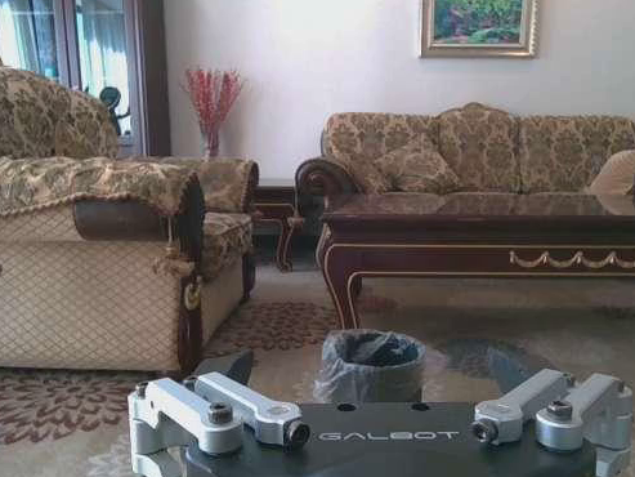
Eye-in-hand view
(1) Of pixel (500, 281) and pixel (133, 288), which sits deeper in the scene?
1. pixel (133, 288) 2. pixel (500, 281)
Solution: 2
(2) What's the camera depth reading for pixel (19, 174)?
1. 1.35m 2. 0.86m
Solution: 1
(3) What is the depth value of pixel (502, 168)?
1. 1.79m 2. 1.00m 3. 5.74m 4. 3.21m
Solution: 4
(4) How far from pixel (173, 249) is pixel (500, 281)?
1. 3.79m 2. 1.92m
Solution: 2
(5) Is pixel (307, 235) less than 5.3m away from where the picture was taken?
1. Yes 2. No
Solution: 1
